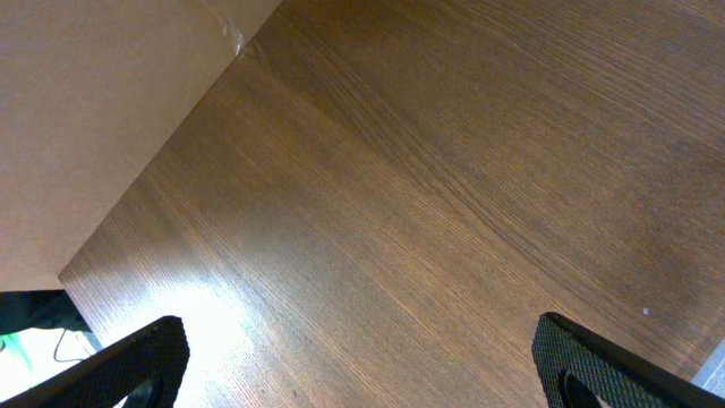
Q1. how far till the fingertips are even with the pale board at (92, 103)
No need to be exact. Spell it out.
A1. Twelve inches.

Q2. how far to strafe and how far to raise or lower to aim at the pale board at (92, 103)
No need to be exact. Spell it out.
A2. Left: eleven inches and up: zero inches.

